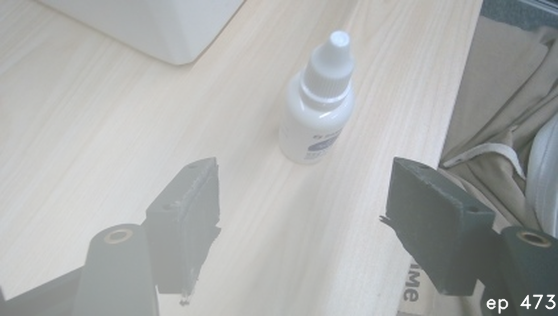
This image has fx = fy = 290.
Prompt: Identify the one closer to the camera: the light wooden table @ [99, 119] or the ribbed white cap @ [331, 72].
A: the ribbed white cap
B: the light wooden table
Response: A

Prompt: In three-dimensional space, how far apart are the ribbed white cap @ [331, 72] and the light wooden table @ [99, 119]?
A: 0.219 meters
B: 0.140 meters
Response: B

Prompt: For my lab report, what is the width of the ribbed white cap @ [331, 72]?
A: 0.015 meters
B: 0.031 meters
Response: A

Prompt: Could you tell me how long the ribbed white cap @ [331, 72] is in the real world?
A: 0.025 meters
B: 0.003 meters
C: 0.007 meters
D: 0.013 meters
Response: A

